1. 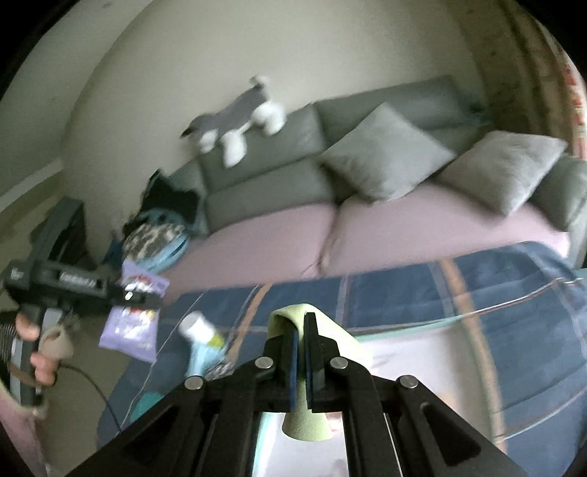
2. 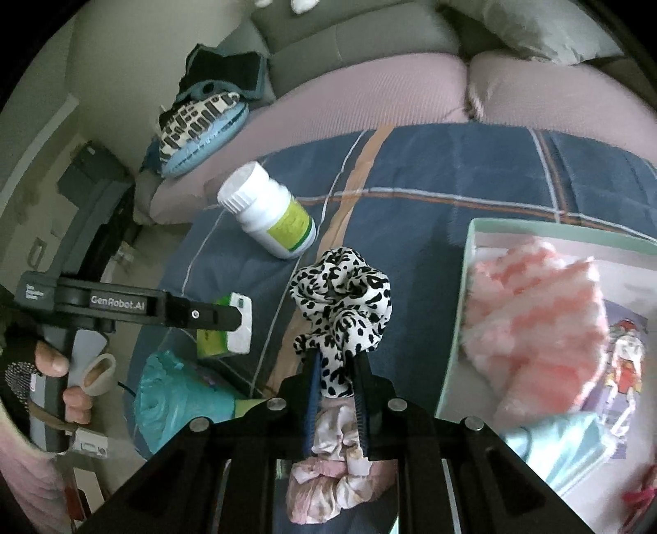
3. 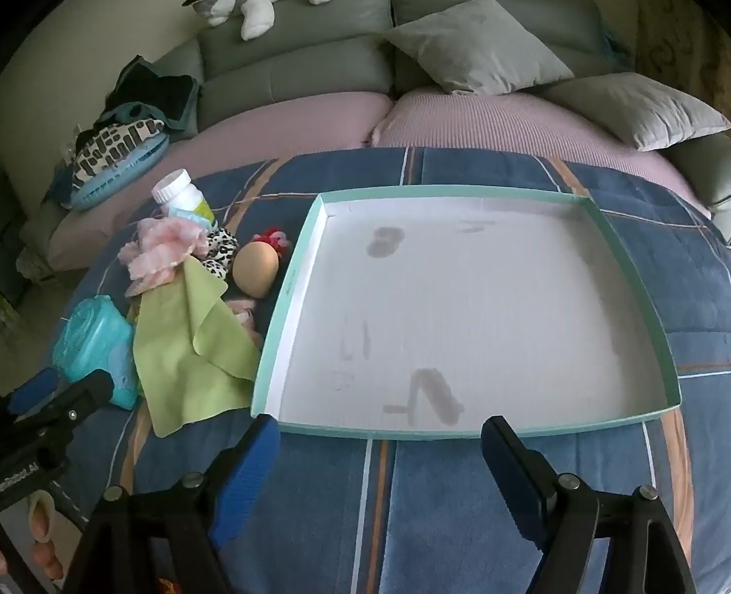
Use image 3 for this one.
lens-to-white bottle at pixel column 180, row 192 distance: 30.2 centimetres.
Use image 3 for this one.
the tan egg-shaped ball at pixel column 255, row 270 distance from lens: 26.4 centimetres.
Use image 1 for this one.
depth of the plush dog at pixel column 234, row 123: 104.8 centimetres.
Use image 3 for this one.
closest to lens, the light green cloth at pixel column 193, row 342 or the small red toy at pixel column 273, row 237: The light green cloth.
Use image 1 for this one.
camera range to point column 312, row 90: 100.0 centimetres.
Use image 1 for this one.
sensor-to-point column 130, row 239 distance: 102.6 centimetres.
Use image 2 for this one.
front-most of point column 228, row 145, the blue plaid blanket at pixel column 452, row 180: The blue plaid blanket at pixel column 452, row 180.
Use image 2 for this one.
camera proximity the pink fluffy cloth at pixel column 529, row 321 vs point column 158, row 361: The pink fluffy cloth at pixel column 529, row 321.
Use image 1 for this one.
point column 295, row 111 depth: 103.0 centimetres.
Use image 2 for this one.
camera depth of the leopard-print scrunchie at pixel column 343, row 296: 14.5 centimetres.
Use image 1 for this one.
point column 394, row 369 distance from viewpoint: 27.4 centimetres.
